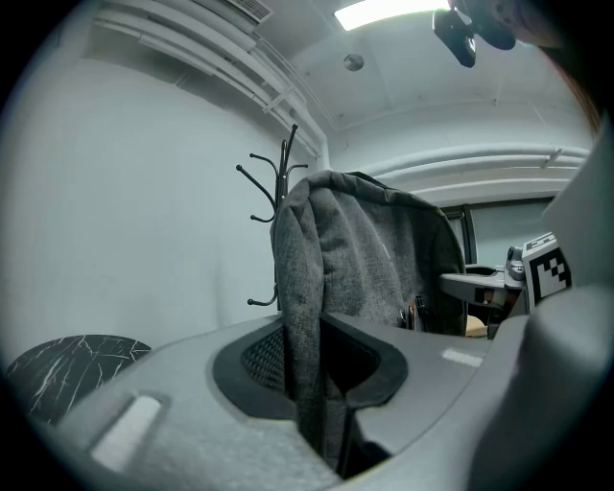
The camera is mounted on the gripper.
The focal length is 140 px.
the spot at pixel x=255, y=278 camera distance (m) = 1.23
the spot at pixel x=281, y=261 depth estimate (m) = 0.10
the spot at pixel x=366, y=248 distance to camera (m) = 0.14
